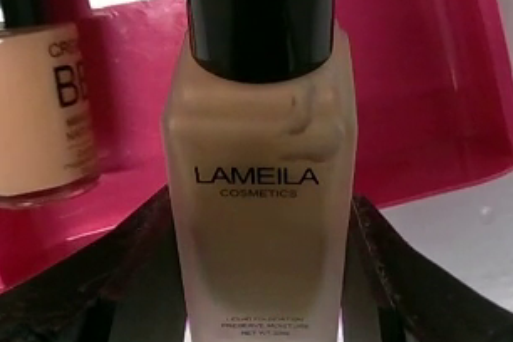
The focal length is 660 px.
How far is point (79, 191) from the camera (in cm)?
20.4
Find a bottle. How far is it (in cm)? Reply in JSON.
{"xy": [260, 133], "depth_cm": 9.8}
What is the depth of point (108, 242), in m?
0.10
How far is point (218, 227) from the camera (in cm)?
10.8
